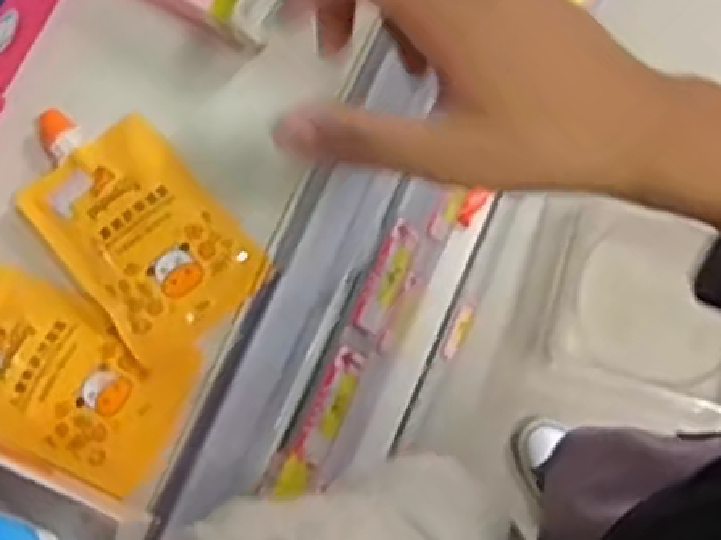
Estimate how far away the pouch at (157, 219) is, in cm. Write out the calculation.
Edges: (43, 112), (226, 323)
Actual size: about 13.0 cm
Size in the image = sqrt((226 - 43)^2 + (323 - 112)^2) = 279 px
Focal length: about 1050 px
Depth = focal length * actual size / size in the image = 1050 * 13.0 / 279 = 48.9 cm
